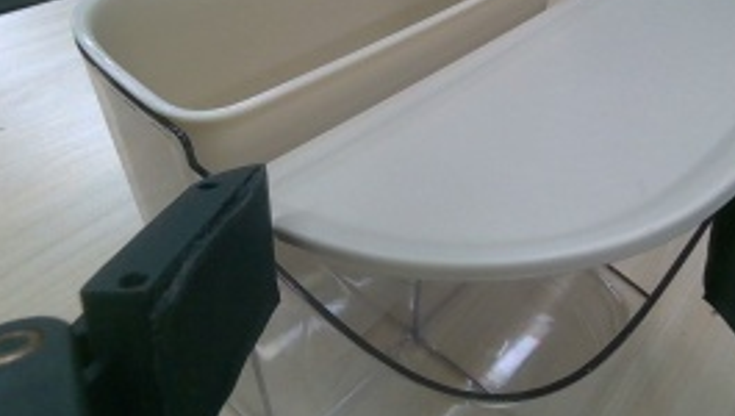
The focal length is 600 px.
(1) From where this photo was taken, how far away is the point at column 522, row 9?
(A) 50 millimetres
(B) 189 millimetres
(C) 26 millimetres
(D) 98 millimetres
Solution: (B) 189 millimetres
(2) Quick one: the point at column 361, row 381 or the point at column 395, row 54, which is farther out from the camera?
(A) the point at column 395, row 54
(B) the point at column 361, row 381
Solution: (B) the point at column 361, row 381
(3) Find the depth of the point at column 339, row 123.
(A) 146 millimetres
(B) 210 millimetres
Solution: (A) 146 millimetres
